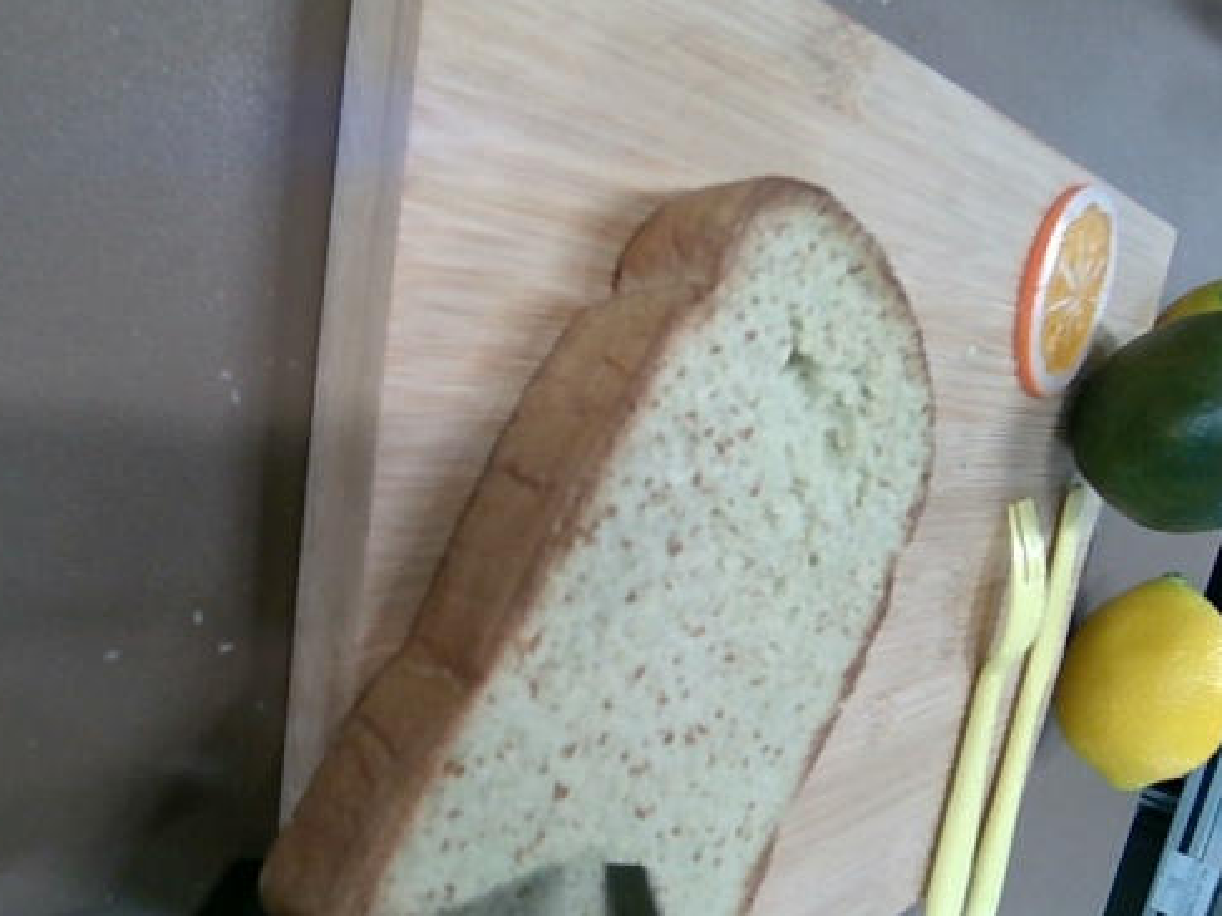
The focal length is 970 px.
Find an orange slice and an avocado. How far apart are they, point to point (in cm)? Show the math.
Orange slice: pixel (1065, 287), depth ~ 27.4 cm
Avocado: pixel (1188, 425), depth ~ 27.6 cm
Gap in the image plane ~ 5.3 cm
Depth gap = 27.6 - 27.4 = 0.2 cm
Total distance = sqrt(gap in the image plane**2 + depth gap**2) = sqrt(5.3**2 + 0.2**2) = 5.3 cm
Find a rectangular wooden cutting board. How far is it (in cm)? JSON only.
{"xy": [535, 99], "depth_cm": 14.0}
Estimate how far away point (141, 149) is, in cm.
11.7
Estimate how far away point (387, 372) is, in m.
0.135
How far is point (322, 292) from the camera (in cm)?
13.8
